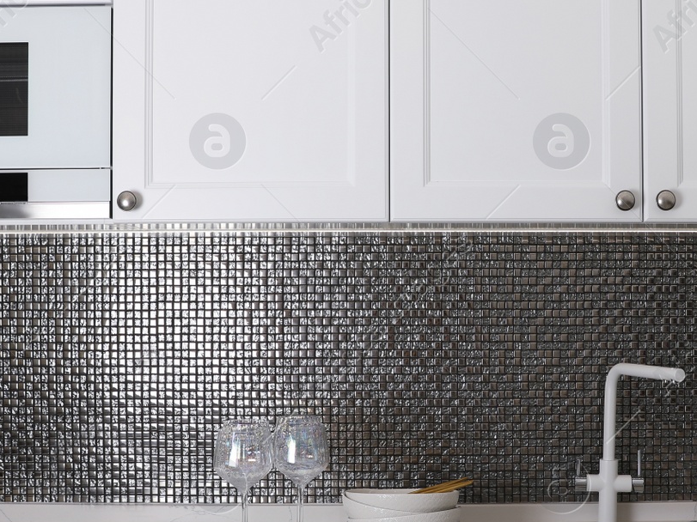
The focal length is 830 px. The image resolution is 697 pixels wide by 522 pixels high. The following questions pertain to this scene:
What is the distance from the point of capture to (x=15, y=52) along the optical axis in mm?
1681

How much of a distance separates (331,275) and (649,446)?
84cm

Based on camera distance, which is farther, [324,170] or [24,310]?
[24,310]

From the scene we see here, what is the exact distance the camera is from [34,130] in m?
1.66

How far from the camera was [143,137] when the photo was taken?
1.65m

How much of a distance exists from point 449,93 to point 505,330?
590 mm

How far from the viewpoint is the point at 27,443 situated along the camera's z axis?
198 centimetres

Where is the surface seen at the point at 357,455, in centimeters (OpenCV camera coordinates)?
(2, 45, 192)

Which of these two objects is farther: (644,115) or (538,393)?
(538,393)

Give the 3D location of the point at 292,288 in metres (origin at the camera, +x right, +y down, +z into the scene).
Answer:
(-0.13, 0.06, 1.96)

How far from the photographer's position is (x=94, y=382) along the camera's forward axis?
198cm

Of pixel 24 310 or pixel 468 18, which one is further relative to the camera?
pixel 24 310

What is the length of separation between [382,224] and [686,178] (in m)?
0.61

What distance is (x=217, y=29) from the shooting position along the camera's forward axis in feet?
5.45

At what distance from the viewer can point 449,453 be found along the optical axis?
1913 mm

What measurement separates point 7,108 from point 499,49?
3.15ft

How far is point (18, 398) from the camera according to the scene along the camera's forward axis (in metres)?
1.98

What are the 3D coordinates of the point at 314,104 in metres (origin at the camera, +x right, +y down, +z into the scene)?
(-0.06, -0.30, 1.64)

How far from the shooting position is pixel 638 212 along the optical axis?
1607 millimetres

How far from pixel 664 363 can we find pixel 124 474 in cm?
129

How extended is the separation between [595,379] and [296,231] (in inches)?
30.5
